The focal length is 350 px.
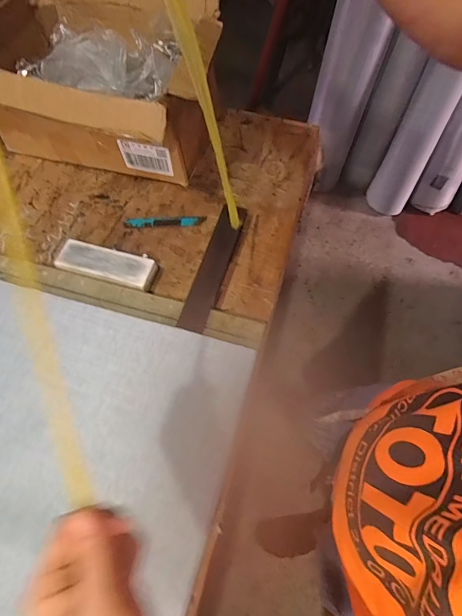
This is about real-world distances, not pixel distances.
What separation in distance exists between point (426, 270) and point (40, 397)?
5.331 ft

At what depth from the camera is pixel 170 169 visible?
2.397 feet

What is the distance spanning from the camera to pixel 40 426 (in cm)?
51.8

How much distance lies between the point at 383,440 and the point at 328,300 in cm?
125.0

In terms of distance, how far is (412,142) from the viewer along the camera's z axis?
138.5 centimetres

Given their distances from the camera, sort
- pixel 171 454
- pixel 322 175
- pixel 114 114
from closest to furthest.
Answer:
pixel 171 454, pixel 114 114, pixel 322 175

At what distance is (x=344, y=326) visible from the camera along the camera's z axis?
4.869 feet

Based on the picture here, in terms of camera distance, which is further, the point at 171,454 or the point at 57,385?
the point at 57,385

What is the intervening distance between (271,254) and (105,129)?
1.228 feet

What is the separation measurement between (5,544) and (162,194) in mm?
644

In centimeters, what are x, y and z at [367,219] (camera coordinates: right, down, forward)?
(65.9, -43.0, 170.0)

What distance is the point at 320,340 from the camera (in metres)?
1.45

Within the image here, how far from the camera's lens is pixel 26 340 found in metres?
0.58

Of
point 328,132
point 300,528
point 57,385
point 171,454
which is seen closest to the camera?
point 171,454

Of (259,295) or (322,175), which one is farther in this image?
(322,175)

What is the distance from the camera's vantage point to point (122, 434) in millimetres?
505

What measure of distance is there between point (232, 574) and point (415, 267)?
1424mm

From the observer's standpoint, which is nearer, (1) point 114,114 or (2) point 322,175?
(1) point 114,114

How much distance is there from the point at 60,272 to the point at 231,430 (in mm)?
418

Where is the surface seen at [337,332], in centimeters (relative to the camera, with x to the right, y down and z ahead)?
(44.6, 10.4, 147.2)

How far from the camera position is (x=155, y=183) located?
0.78 m

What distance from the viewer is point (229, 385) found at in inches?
21.38

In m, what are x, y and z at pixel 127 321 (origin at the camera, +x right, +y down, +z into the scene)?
(-0.175, 0.024, 0.594)
